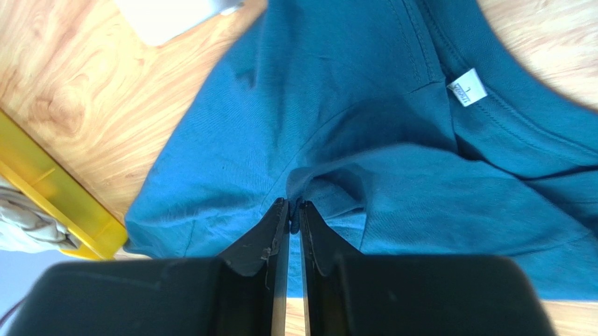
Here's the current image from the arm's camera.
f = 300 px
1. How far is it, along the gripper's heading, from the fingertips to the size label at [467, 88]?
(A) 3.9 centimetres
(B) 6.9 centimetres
A
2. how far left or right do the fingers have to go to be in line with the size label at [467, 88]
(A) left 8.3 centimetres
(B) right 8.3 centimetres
B
